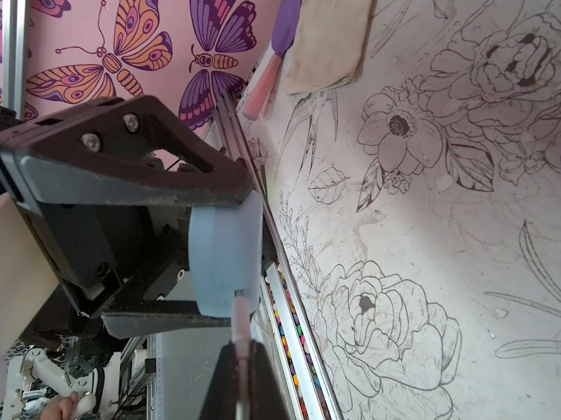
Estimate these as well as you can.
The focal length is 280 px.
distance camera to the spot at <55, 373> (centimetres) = 76.6
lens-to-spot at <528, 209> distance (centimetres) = 19.7
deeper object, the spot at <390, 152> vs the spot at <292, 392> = spot at <292, 392>
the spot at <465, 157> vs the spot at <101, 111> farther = spot at <465, 157>
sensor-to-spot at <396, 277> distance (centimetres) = 25.3
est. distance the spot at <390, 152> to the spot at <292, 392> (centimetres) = 25.4
